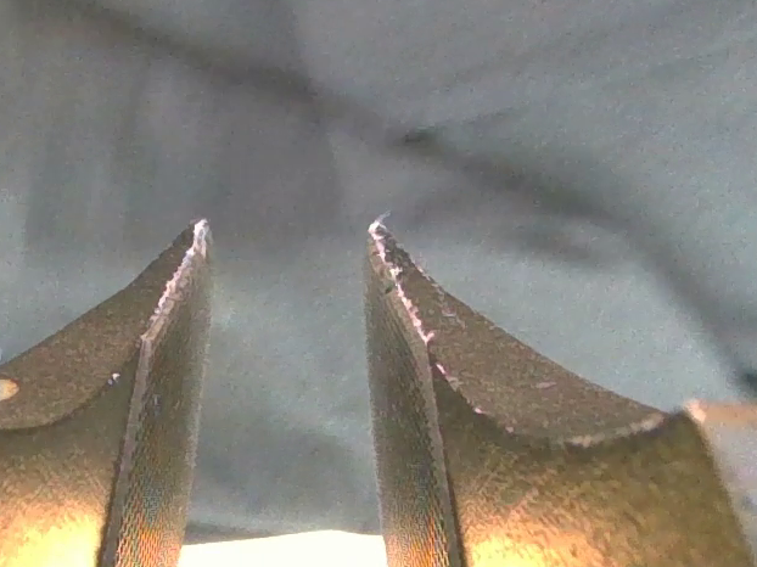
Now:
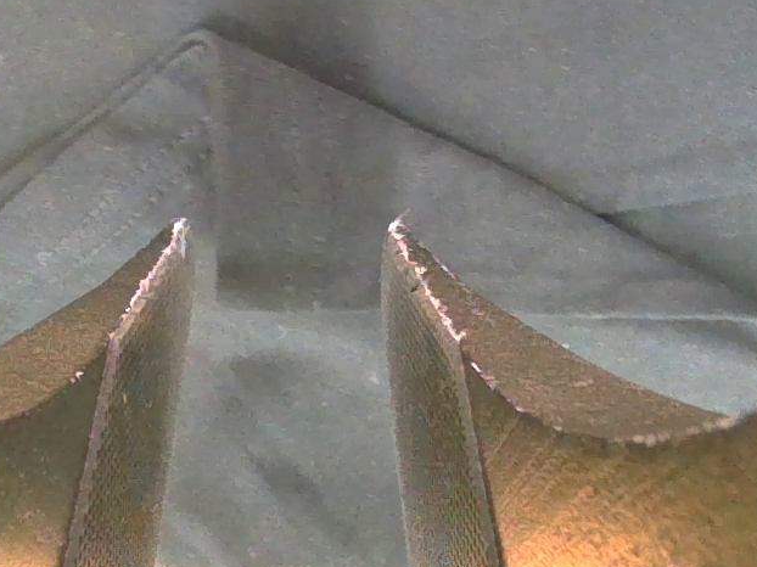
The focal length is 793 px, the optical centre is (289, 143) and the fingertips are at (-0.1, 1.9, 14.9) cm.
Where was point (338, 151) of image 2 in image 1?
[147, 94]
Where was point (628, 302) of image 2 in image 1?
[438, 221]
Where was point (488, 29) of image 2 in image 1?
out of view
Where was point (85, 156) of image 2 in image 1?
out of view
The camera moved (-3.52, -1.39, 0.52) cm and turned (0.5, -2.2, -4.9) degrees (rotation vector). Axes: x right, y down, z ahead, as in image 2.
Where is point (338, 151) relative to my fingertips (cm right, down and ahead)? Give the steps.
In image 1: (147, 94)
Lens distortion: small
With the camera's turn undone = (147, 94) rotated by (-0.5, 2.2, 4.9) degrees = (183, 91)
Shift in x = 183 − 338 = -155 px
Pixels from centre = 183 − 289 = -106 px
Depth = (focal length × move right − pixels from centre × move ahead) ÷ shift = (793 × (-3.52) − (-106) × 0.52) ÷ (-155) = (-2791.36 − (-55.12)) ÷ (-155) = -2736.24 ÷ (-155) = 17.7 cm
Right of the camera = (x − centre x) × depth ÷ focal length = (338 − 289) × 17.7 ÷ 793 = 1.1 cm
Down from the camera = (y − centre y) × depth ÷ focal length = (151 − 143) × 17.7 ÷ 793 = 0.2 cm
Offset = (right, down, depth) − fingertips = (1.1, 0.2, 17.7) − (-0.1, 1.9, 14.9) = (1.2, -1.7, 2.8) cm
If I closed now, would that point be between the fingertips? no
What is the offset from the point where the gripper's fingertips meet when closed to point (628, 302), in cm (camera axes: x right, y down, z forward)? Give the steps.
In image 1: (438, 221)
Lens distortion: small
With the camera's turn undone = (438, 221) rotated by (-0.5, 2.2, 4.9) degrees = (462, 242)
Shift in x = 462 − 628 = -166 px
Pixels from centre = 462 − 289 = 173 px
Depth = (focal length × move right − pixels from centre × move ahead) ÷ shift = (793 × (-3.52) − 173 × 0.52) ÷ (-166) = (-2791.36 − 89.96) ÷ (-166) = -2881.32 ÷ (-166) = 17.4 cm
Right of the camera = (x − centre x) × depth ÷ focal length = (628 − 289) × 17.4 ÷ 793 = 7.4 cm
Down from the camera = (y − centre y) × depth ÷ focal length = (302 − 143) × 17.4 ÷ 793 = 3.5 cm
Offset = (right, down, depth) − fingertips = (7.4, 3.5, 17.4) − (-0.1, 1.9, 14.9) = (7.5, 1.6, 2.5) cm
If I closed now, would that point be between the fingertips? no
